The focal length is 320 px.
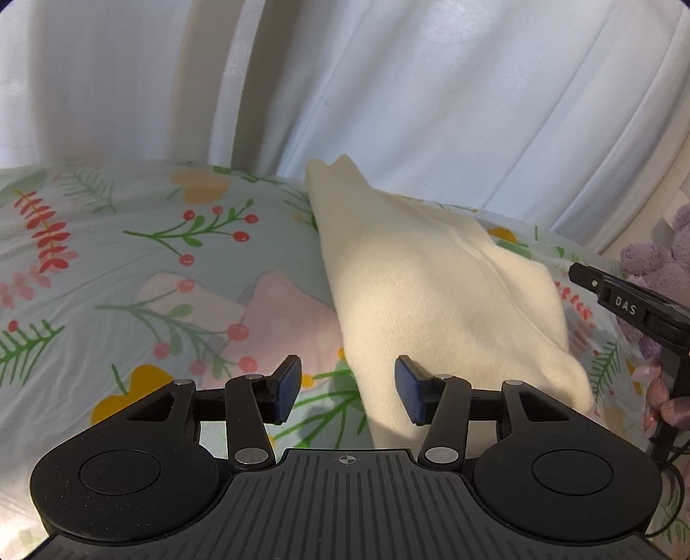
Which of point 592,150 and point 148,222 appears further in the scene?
point 592,150

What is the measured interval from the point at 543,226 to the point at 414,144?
32.5cm

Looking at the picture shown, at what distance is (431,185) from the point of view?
1.483 ft

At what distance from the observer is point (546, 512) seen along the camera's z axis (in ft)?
0.127

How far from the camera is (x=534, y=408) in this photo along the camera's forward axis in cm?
7.9

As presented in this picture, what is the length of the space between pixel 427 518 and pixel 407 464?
15 mm

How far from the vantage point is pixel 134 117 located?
0.823ft

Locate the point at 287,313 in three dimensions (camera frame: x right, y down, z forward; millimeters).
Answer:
(-40, 20, 221)

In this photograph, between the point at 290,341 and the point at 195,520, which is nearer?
the point at 195,520

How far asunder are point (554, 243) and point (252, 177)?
512mm

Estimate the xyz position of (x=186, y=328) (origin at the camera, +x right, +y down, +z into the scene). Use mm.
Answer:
(-103, 28, 191)

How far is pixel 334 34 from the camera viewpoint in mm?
255

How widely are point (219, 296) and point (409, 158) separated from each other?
0.315 m

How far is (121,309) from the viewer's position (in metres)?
0.180

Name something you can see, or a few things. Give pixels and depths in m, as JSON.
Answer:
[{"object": "floral bedsheet", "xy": [130, 275], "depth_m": 0.198}]

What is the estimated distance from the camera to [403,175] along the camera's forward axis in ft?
1.410

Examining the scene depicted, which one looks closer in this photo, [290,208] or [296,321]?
[296,321]

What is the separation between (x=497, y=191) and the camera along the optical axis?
1.552 ft
